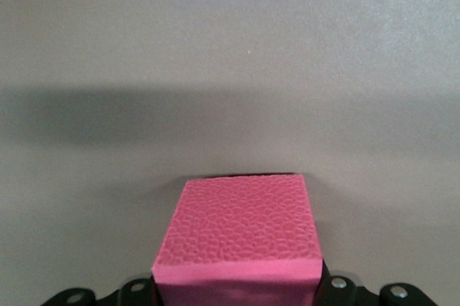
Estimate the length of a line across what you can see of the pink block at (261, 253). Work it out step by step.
Physical size ≈ 5.7 cm
Opposite edges: (158, 253), (320, 253)
Size in the image = 320 - 158 = 162 px
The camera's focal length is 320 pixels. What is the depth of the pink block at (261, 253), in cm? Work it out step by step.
Depth = focal length * physical size / size in the image = 320 * 5.7 / 162 = 11.3 cm
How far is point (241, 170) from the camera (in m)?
0.171
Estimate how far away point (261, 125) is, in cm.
16.5
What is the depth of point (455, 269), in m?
0.181
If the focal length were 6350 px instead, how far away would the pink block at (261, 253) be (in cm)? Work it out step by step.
Depth = focal length * physical size / size in the image = 6350 * 5.7 / 162 = 223.4 cm
